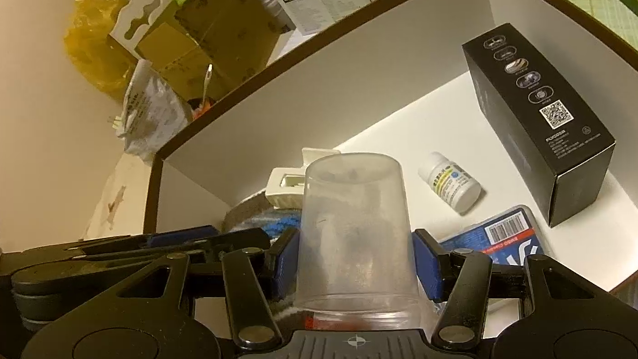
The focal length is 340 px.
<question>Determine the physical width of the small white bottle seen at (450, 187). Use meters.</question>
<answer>approx. 0.03 meters</answer>
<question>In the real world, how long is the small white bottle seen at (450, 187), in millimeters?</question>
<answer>approx. 51 millimeters</answer>
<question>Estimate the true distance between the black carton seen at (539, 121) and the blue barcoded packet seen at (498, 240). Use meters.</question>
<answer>approx. 0.08 meters</answer>
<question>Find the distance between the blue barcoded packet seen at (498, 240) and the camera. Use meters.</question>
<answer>approx. 0.20 meters</answer>
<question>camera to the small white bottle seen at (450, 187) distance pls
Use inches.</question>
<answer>approx. 9 inches</answer>
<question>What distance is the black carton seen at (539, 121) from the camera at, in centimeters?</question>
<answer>approx. 17 centimeters</answer>
